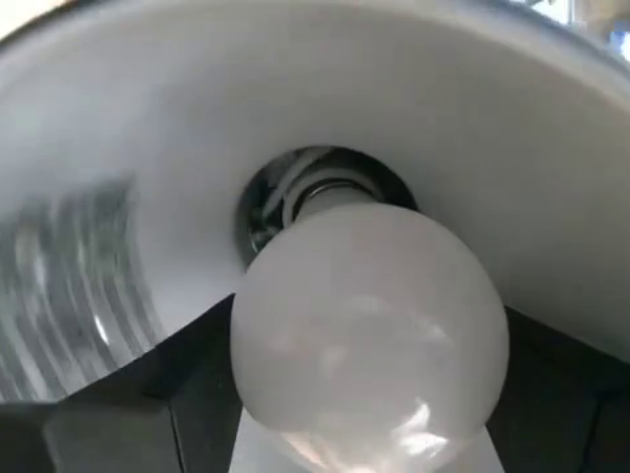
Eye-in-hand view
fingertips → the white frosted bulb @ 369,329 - 4.0 centimeters
